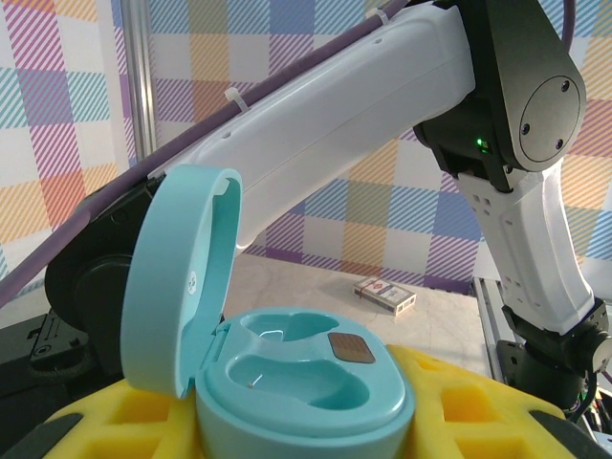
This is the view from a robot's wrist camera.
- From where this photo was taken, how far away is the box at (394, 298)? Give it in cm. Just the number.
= 61.2
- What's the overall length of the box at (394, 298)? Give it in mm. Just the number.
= 92
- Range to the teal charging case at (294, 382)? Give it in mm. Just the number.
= 71
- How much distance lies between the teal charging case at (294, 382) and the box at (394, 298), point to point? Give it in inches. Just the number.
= 22.4
